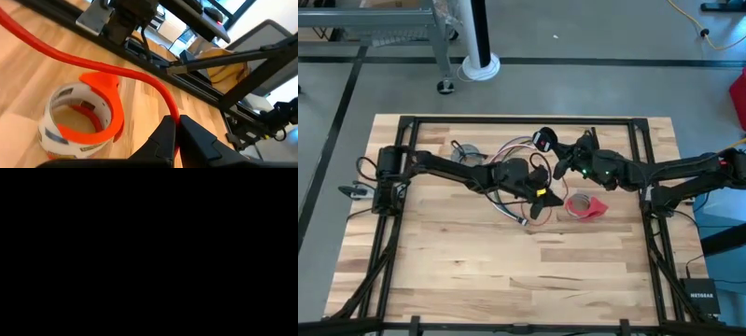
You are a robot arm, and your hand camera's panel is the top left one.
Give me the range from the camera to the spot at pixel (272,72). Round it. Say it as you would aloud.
forty-five centimetres
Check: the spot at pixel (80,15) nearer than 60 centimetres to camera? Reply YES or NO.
YES
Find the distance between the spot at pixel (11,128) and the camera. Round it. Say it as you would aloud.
twenty centimetres
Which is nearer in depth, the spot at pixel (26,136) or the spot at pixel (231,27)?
the spot at pixel (26,136)
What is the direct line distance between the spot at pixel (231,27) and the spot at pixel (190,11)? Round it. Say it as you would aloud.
two hundred seventy-five centimetres
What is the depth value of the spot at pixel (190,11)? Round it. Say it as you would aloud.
seventy centimetres
